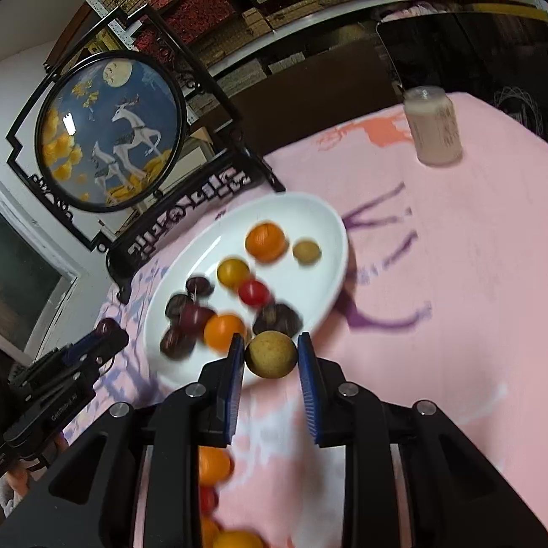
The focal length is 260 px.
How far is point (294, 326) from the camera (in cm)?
19.8
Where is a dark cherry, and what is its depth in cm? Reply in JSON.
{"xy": [176, 345], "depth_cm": 24.5}
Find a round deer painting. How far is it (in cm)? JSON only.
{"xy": [108, 128], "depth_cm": 32.8}
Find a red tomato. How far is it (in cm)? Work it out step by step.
Location: (254, 294)
Edges: (244, 303), (263, 284)
Size in pixels = √((263 − 244)² + (303 − 284)²) = 27 px
True size ≈ 2.5 cm
Depth = focal length × true size ÷ size in pixels = 260 × 2.5 ÷ 27 = 24.1 cm
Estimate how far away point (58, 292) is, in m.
1.050
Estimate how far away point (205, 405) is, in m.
0.077
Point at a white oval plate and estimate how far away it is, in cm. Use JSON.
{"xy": [310, 290], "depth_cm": 23.7}
